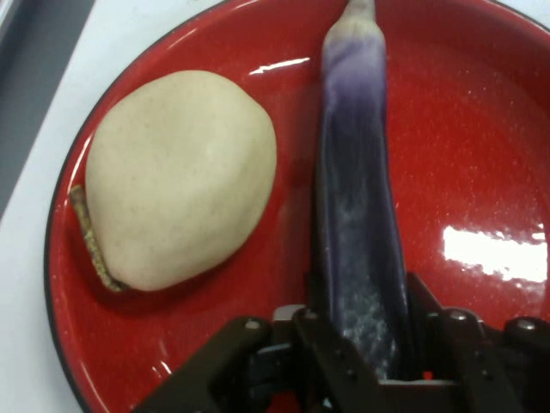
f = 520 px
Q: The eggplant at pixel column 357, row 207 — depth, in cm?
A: 19 centimeters
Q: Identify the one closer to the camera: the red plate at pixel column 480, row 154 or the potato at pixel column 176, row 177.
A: the potato
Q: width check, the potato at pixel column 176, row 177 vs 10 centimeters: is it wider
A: no
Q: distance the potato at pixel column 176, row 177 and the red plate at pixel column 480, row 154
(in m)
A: 0.14 meters
